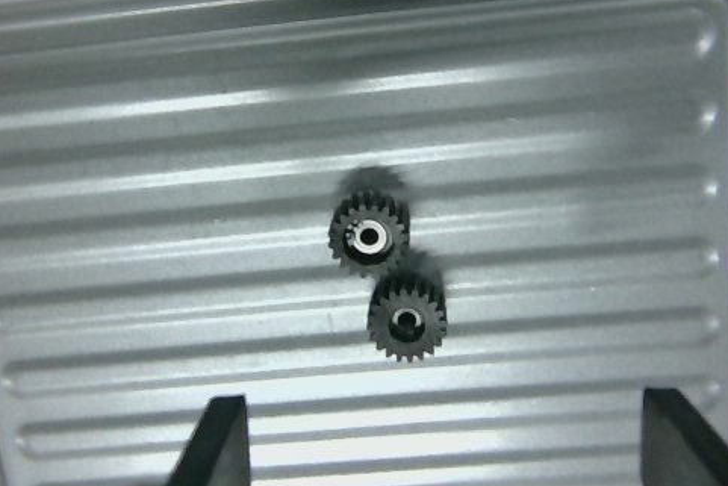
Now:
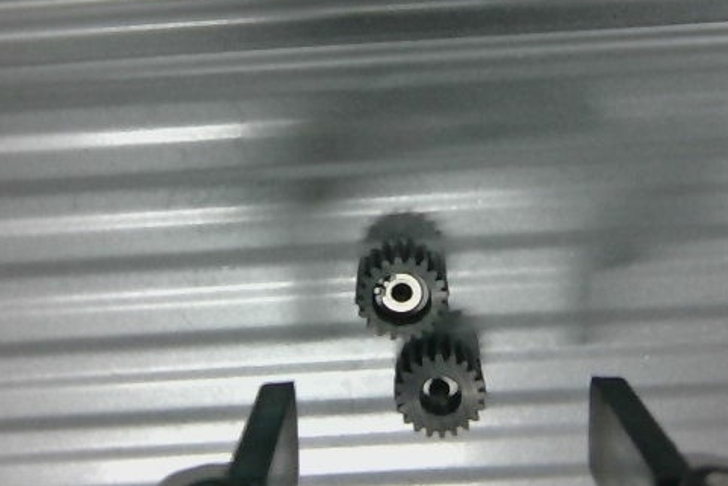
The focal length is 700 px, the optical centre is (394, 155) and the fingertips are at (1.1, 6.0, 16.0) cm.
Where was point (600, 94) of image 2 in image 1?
[537, 55]
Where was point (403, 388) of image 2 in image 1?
[374, 319]
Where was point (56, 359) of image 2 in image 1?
[77, 305]
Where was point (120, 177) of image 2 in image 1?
[122, 145]
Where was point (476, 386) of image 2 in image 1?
[437, 316]
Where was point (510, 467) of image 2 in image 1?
[475, 388]
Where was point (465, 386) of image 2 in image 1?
[427, 315]
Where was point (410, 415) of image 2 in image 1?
[382, 342]
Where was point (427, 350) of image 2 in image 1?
[394, 286]
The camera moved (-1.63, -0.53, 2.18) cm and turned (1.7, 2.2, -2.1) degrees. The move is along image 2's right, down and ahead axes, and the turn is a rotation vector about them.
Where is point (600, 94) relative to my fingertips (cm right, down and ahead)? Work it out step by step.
Same point in image 1: (537, 55)
Lens distortion: small
With the camera's turn undone = (537, 55) rotated by (-1.7, -2.2, 2.1) degrees = (512, 81)
Shift in x = 512 - 600 = -88 px
Pixels from centre = 512 - 394 = 118 px
Depth = (focal length × move right - pixels from centre × move ahead) / shift = (700 × (-1.63) - 118 × 2.18) / (-88) = (-1141 - 257.24) / (-88) = -1398.24 / (-88) = 15.9 cm
Right of the camera = (x - centre x) × depth / focal length = (600 - 394) × 15.9 / 700 = 4.7 cm
Down from the camera = (y - centre y) × depth / focal length = (94 - 155) × 15.9 / 700 = -1.4 cm
From the fingertips = (right, down, depth) - fingertips = (4.7, -1.4, 15.9) - (1.1, 6.0, 16.0) = (3.6, -7.4, -0.1) cm
Would closing now pinch that exact spot? no
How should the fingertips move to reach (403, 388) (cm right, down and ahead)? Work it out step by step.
Same point in image 1: (374, 319)
Lens distortion: small
With the camera's turn undone = (374, 319) rotated by (-1.7, -2.2, 2.1) degrees = (340, 340)
Shift in x = 340 - 403 = -63 px
Pixels from centre = 340 - 394 = -54 px
Depth = (focal length × move right - pixels from centre × move ahead) / shift = (700 × (-1.63) - (-54) × 2.18) / (-63) = (-1141 - (-117.72)) / (-63) = -1023.28 / (-63) = 16.2 cm
Right of the camera = (x - centre x) × depth / focal length = (403 - 394) × 16.2 / 700 = 0.2 cm
Down from the camera = (y - centre y) × depth / focal length = (388 - 155) × 16.2 / 700 = 5.4 cm
From the fingertips = (right, down, depth) - fingertips = (0.2, 5.4, 16.2) - (1.1, 6.0, 16.0) = (-0.9, -0.6, 0.2) cm
Would closing now pinch that exact spot? yes
